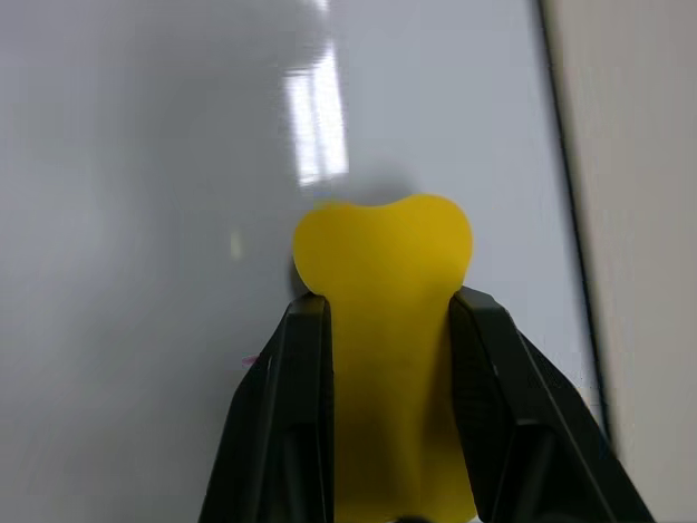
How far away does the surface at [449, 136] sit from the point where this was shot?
12.0 cm
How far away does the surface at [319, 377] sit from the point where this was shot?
6.7 cm
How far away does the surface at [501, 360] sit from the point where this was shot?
6.9 cm
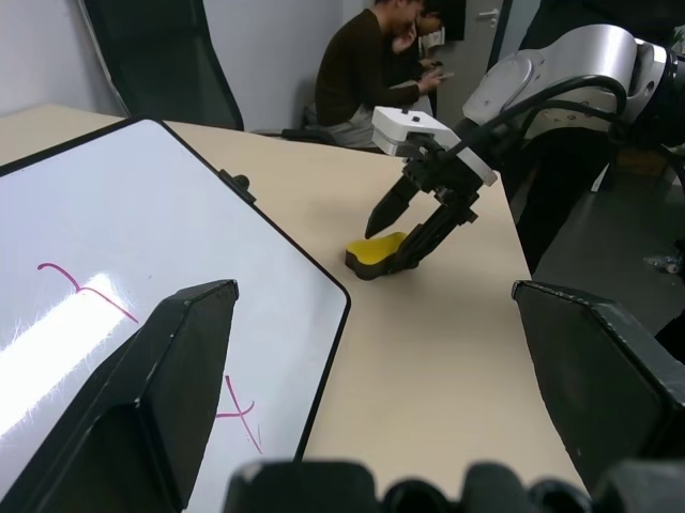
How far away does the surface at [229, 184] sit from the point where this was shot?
30.9 cm
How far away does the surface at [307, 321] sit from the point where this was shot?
28.7 cm
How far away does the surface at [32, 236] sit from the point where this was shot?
18.6 cm
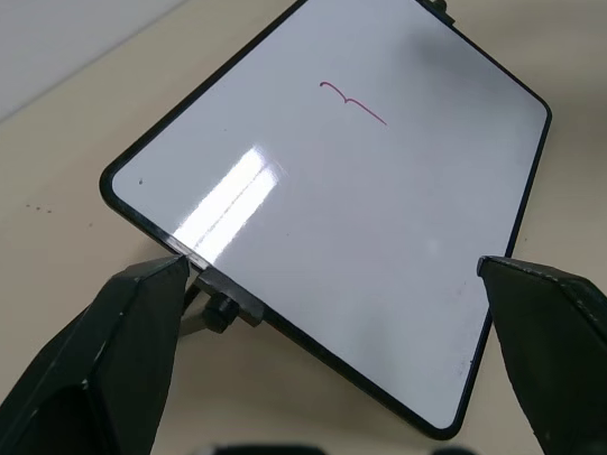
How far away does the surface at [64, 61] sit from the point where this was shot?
59.2 cm
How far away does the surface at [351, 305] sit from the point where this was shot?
21.4 cm
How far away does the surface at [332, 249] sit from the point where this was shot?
22.4 cm
